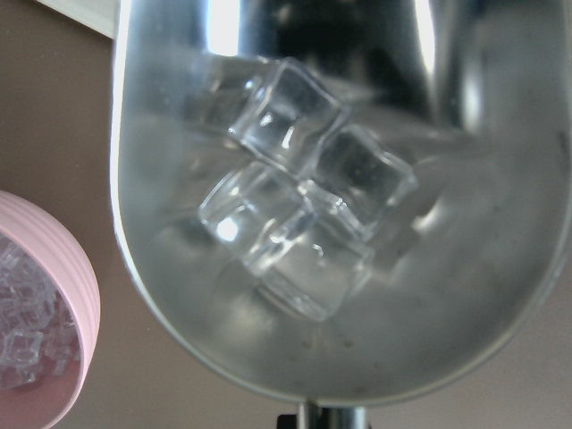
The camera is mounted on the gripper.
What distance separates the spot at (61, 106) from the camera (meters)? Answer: Close to 0.310 meters.
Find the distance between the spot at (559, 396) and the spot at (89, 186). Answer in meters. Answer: It comes to 0.466 meters.
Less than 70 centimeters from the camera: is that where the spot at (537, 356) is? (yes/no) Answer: yes
